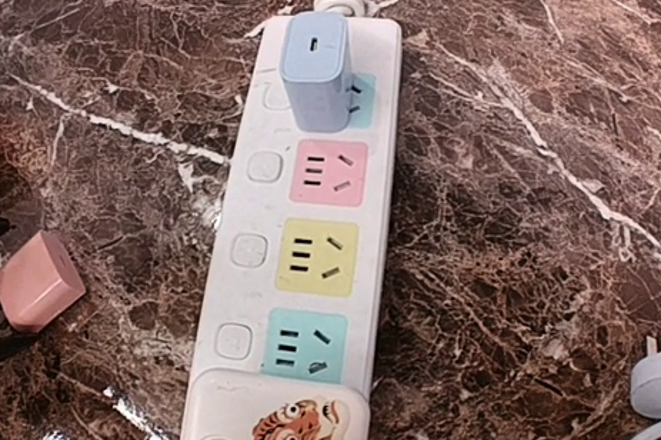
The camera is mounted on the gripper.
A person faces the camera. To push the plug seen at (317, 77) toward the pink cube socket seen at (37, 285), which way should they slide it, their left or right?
right

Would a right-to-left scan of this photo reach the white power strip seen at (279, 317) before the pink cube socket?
yes

